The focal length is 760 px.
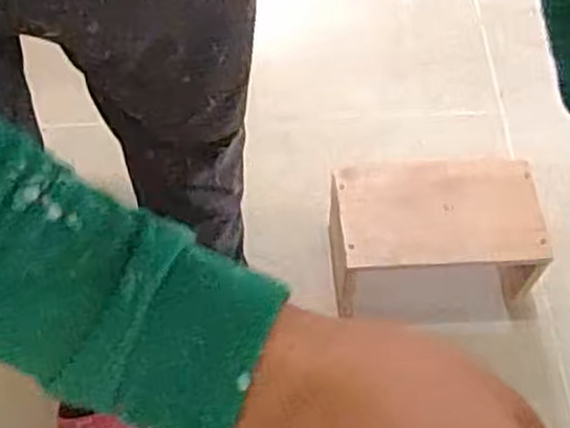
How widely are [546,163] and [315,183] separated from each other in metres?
0.450

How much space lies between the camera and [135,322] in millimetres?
246

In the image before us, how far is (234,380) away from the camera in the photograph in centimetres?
24.4

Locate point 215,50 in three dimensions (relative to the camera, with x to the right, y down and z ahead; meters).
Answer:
(-0.068, -0.156, 0.735)

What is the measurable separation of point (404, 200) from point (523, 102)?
1.509ft

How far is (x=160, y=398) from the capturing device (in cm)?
24.3

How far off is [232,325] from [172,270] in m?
0.028

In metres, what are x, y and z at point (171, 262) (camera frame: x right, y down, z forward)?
(-0.039, 0.017, 0.258)

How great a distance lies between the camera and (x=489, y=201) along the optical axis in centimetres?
117.4

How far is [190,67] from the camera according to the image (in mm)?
739

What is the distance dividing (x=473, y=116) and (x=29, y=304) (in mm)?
1381

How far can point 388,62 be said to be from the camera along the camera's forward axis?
1.674m

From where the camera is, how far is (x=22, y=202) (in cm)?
26.0

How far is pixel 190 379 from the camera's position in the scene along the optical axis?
24.4 centimetres

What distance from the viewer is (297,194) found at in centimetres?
159.4

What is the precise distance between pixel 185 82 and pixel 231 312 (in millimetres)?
531

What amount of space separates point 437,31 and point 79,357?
1.519 metres

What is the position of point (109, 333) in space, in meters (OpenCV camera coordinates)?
(-0.057, 0.039, 0.246)
